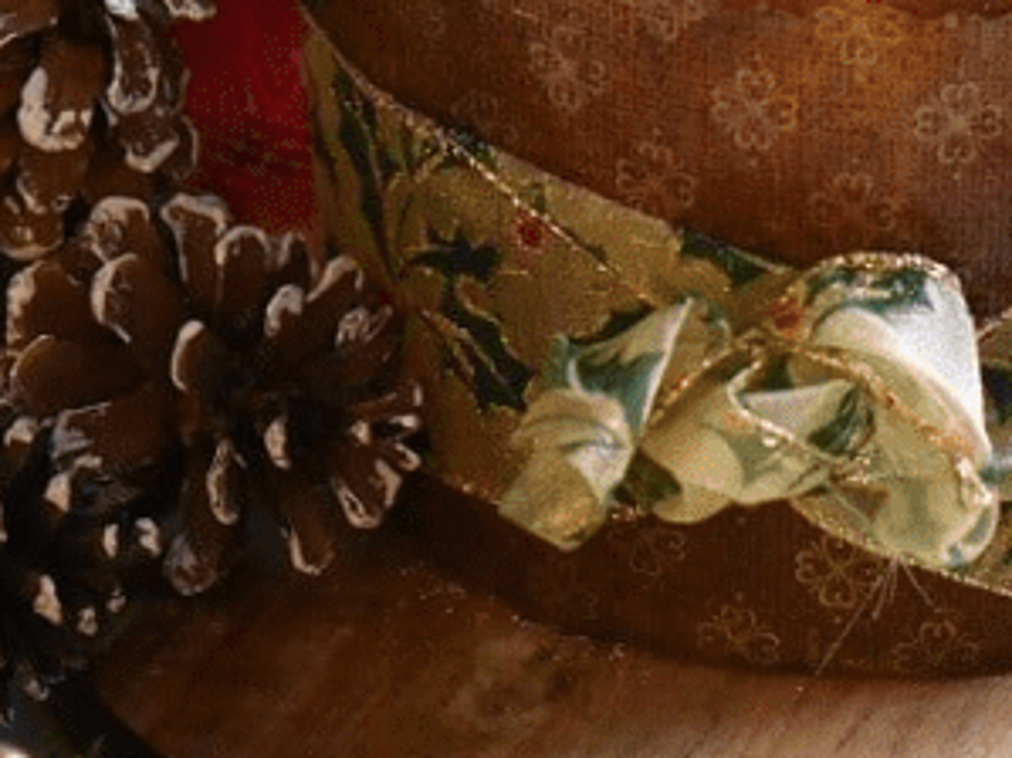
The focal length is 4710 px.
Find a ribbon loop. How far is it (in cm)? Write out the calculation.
Position in the image: (773, 414)
Endpoints: (512, 438), (979, 397)
Size in the image = √((979 − 512)² + (438 − 397)²) = 469 px
Actual size ≈ 6.6 cm
Distance = focal length × actual size / size in the image = 4710 × 6.6 / 469 = 66.3 cm
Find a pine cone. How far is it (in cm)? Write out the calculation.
Position in the image: (214, 380)
Endpoints: (25, 269), (397, 488)
Size in the image = √((397 − 25)² + (488 − 269)²) = 432 px
Actual size ≈ 6.4 cm
Distance = focal length × actual size / size in the image = 4710 × 6.4 / 432 = 69.8 cm
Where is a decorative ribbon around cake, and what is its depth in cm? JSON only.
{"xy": [898, 367], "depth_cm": 65.3}
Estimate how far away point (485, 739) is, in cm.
69.6
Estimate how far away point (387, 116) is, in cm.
69.8
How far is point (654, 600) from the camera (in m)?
0.709
